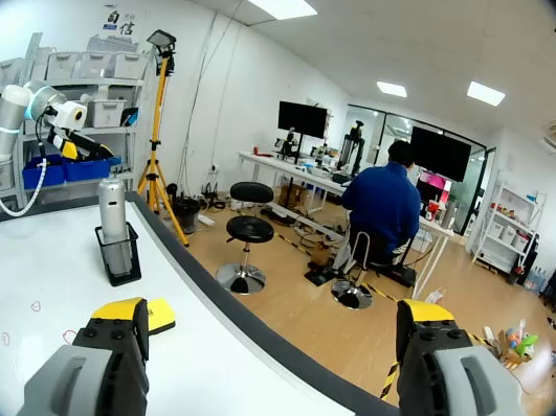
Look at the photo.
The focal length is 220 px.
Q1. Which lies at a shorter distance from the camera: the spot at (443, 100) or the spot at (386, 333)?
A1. spot at (386, 333)

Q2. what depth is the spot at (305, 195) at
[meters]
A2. 3.24

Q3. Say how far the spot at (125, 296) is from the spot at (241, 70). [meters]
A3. 3.20

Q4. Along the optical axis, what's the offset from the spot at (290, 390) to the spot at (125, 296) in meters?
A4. 0.08

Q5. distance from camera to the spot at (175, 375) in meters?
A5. 0.21

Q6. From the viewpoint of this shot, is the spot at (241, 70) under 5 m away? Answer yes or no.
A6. yes

